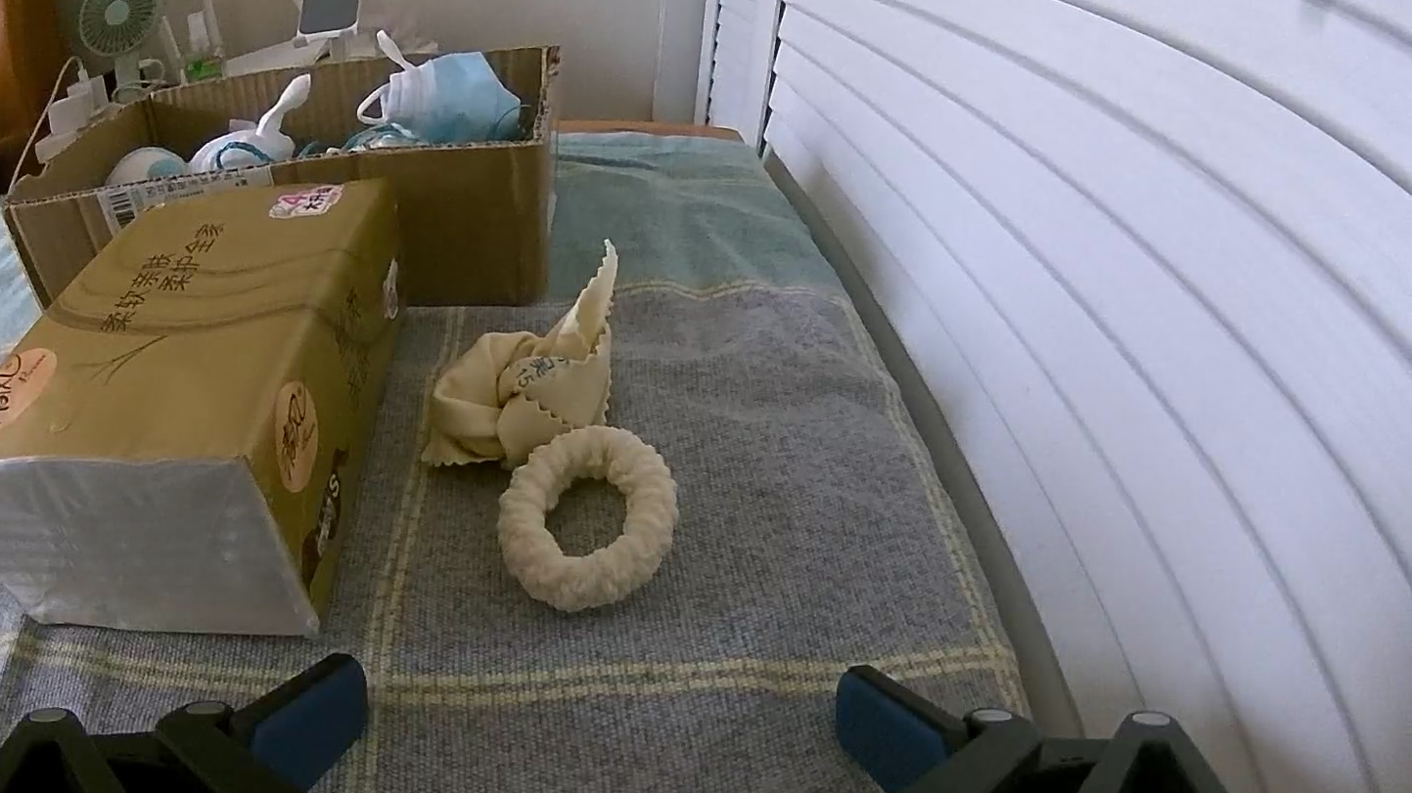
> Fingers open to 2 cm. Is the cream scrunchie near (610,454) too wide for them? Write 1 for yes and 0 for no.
1
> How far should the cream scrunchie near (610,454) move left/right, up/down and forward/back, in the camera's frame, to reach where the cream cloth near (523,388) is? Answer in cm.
2 cm left, then 2 cm up, then 1 cm forward
